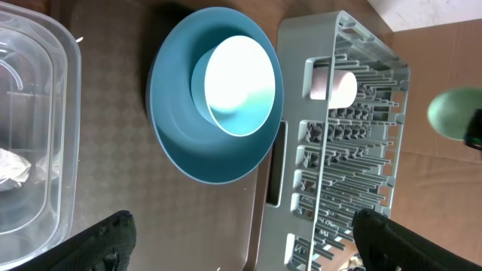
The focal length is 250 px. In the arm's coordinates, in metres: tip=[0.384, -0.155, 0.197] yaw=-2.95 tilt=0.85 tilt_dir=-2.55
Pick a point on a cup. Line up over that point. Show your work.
Cup: at (233, 86)
Where the gripper would land: (88, 146)
Error right in the image ≈ 0.184 m
Error up in the image ≈ 0.064 m
Image right, in the arm's axes = (cos(yaw), sin(yaw)) = (cos(-2.95), sin(-2.95)) = (-0.982, -0.190)
Image up, in the arm's axes = (-sin(yaw), cos(yaw)) = (0.190, -0.982)
Move = error right × image right + error up × image up = 0.184 × (-0.982, -0.190) + 0.064 × (0.190, -0.982) = (-0.169, -0.098) m
Target = tip + move = (0.384, -0.155) + (-0.169, -0.098) = (0.215, -0.253) m
Distance to move = √((-0.169)² + (-0.098)²) = 0.195 m
Lined up to begin with (within 0.02 m)? 0.195 ≥ 0.02, so no
